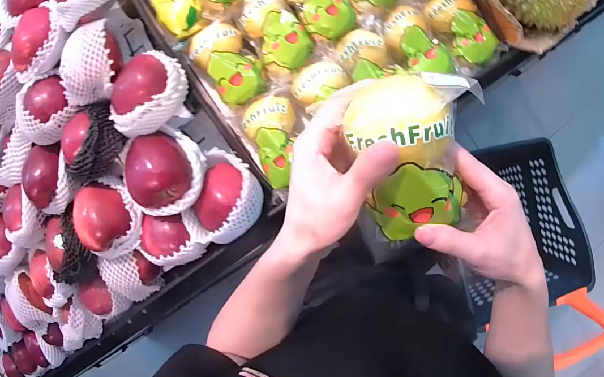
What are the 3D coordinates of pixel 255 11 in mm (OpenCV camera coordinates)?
(-67, -226, 406)

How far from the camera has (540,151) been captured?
2.873 feet

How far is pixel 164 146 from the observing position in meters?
0.40

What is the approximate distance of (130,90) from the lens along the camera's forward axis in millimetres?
356

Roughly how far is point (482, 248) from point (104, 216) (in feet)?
1.36

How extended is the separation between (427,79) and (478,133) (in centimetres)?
120.3

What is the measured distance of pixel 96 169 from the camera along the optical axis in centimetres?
39.3

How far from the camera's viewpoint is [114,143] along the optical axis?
0.38 metres

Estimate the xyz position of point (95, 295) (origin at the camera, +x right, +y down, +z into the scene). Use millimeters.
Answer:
(-319, 161, 444)

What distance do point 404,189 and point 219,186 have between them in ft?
0.90

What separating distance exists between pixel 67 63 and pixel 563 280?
1.15m

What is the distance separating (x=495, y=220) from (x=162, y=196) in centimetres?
36.1

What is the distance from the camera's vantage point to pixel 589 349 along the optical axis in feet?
1.60

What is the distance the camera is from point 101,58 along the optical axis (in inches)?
13.28

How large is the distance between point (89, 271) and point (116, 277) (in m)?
0.05

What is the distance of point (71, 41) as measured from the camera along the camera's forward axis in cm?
33.2

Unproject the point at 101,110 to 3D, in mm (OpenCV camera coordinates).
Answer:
(-255, -92, 375)

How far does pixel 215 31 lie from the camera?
40.9cm
